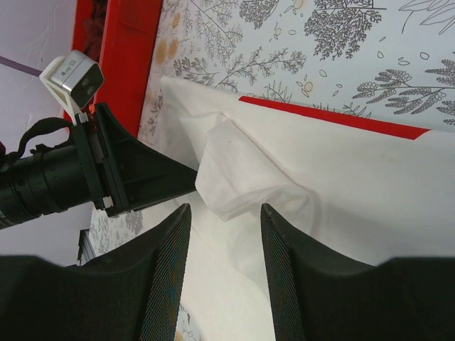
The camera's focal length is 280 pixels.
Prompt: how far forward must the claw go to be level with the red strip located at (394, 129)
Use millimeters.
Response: 37

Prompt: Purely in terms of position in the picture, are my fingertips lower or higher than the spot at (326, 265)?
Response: Higher

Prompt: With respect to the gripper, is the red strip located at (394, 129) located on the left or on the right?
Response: right

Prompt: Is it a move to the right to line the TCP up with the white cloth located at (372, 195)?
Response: Yes

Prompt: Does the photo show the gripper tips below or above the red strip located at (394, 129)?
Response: Below

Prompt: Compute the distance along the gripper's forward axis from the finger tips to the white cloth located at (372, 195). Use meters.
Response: 0.014

